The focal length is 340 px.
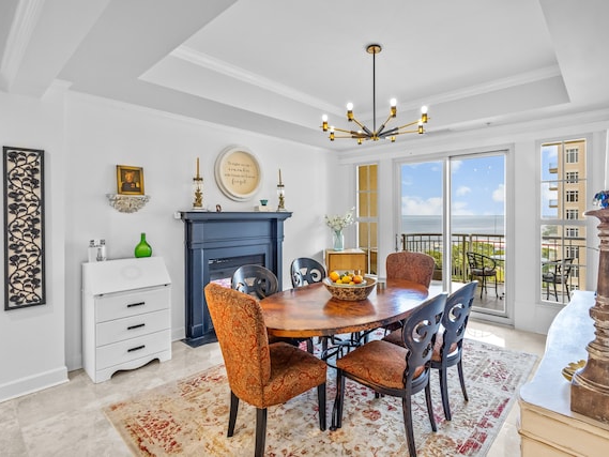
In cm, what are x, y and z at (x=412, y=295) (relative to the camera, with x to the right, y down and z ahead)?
(88, 55, 276)

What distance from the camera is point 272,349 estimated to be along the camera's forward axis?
7.83 ft

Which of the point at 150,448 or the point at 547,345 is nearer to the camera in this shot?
the point at 547,345

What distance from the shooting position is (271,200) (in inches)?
192

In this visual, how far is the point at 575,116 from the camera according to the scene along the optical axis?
142 inches

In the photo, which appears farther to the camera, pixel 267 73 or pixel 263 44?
pixel 267 73

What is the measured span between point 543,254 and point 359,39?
326 cm

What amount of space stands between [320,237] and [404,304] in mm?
3229

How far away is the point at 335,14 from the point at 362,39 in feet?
1.31

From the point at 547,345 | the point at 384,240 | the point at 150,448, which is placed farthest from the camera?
the point at 384,240

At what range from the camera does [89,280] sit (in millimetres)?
3112

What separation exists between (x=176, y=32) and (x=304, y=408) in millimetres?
2692

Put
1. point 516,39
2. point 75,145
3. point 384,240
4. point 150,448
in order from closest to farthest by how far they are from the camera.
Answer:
point 150,448 < point 516,39 < point 75,145 < point 384,240

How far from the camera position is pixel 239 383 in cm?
203

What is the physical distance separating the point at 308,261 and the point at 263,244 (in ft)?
3.66

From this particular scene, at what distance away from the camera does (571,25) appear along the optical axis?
76.8 inches

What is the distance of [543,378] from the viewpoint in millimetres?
1139

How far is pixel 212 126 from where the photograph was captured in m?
4.17

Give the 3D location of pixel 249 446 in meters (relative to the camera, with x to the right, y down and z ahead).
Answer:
(-0.33, 1.34, 2.13)

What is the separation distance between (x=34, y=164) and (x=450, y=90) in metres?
4.04

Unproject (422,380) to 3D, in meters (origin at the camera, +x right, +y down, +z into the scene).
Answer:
(0.73, 0.93, 2.09)

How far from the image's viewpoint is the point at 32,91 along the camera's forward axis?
2777 mm

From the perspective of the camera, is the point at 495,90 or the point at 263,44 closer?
the point at 263,44
